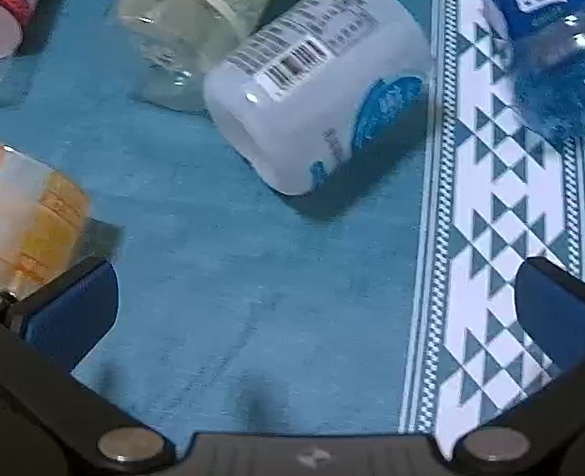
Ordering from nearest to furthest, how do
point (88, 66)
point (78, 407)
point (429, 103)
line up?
point (78, 407)
point (429, 103)
point (88, 66)

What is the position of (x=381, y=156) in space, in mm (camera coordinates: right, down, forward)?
(38, -34, 260)

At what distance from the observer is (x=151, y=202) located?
27.0 centimetres

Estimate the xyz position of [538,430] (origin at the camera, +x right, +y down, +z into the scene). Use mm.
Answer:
(26, 22, 63)

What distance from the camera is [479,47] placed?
27.3 cm

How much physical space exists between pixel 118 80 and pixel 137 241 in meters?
0.090

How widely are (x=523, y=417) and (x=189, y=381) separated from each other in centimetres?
18.7

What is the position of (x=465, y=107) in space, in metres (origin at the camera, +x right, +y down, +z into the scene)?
(0.076, -0.056, 0.262)

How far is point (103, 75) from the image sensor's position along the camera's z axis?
303 millimetres

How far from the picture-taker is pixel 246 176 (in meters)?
0.267

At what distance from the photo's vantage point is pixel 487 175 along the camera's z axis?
9.76 inches

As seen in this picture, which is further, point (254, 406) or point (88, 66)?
point (88, 66)

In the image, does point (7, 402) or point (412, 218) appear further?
point (412, 218)

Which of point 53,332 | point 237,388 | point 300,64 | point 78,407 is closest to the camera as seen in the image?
point 78,407

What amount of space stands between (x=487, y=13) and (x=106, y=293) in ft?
0.671

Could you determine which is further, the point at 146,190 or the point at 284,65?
the point at 146,190

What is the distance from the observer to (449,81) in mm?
268

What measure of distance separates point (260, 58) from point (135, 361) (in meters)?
0.128

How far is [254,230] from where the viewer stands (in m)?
0.257

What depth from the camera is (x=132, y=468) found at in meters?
0.060

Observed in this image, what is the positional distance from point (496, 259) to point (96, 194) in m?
0.176

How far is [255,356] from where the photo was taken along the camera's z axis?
0.237 m

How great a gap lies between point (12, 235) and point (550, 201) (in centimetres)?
20.9
